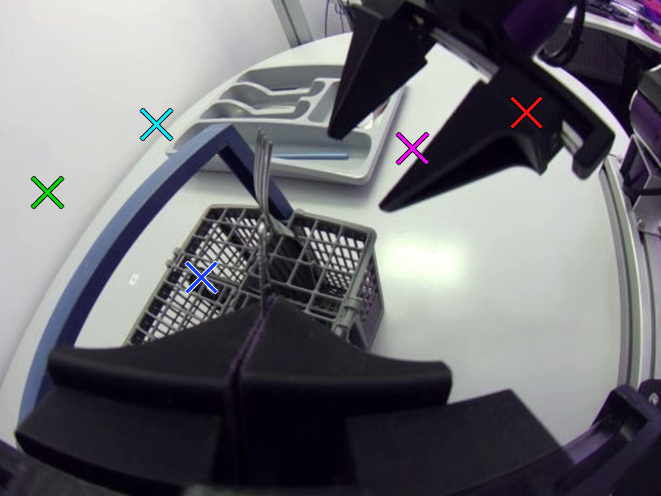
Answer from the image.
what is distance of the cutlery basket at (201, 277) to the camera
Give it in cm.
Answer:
The distance between the lens and the cutlery basket at (201, 277) is 21.5 centimeters.
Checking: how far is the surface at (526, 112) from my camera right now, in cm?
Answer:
The picture puts the surface at (526, 112) at a depth of 9.0 centimeters.
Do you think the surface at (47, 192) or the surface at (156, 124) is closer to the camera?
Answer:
Of the surface at (47, 192) and the surface at (156, 124), the one in front from the camera's view is the surface at (47, 192).
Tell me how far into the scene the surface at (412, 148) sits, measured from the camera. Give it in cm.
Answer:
The depth of the surface at (412, 148) is 40.4 centimeters.
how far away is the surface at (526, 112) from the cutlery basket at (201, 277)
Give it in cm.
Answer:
A straight line from the cutlery basket at (201, 277) to the surface at (526, 112) would be 22.1 centimeters long.
